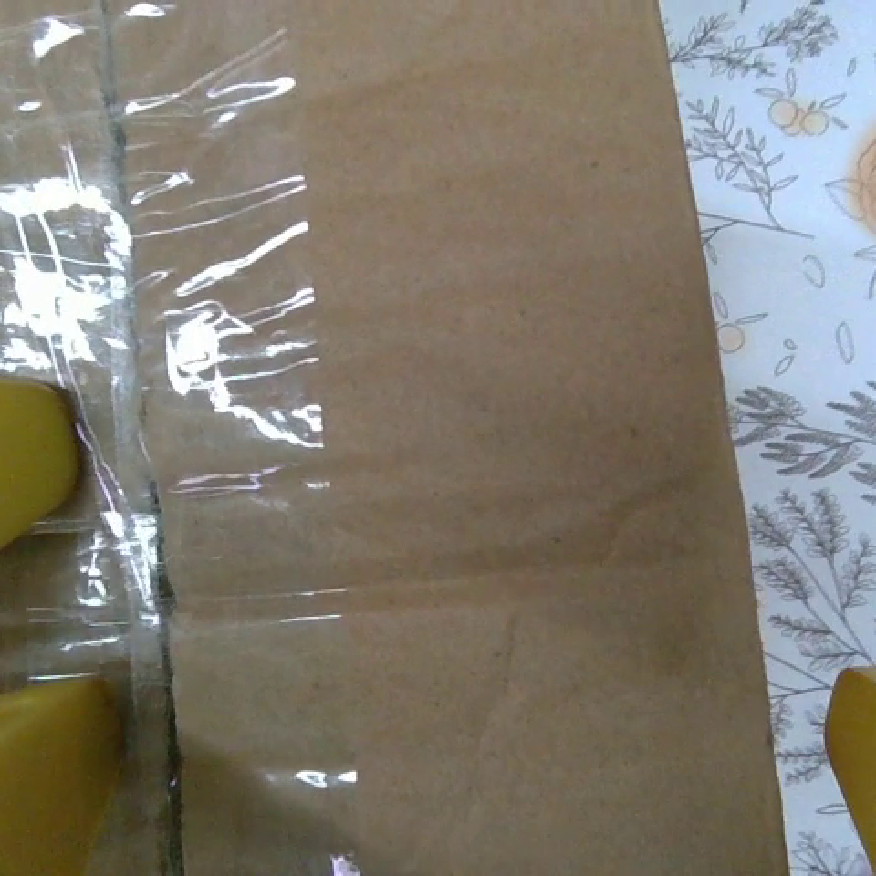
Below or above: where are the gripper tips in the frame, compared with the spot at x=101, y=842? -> Above
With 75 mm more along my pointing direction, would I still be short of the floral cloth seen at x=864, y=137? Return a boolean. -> True
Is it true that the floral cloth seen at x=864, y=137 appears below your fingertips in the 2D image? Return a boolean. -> False
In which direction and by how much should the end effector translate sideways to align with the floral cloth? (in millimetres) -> 129 mm to the right
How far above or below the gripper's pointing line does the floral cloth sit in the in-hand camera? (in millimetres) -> 63 mm up
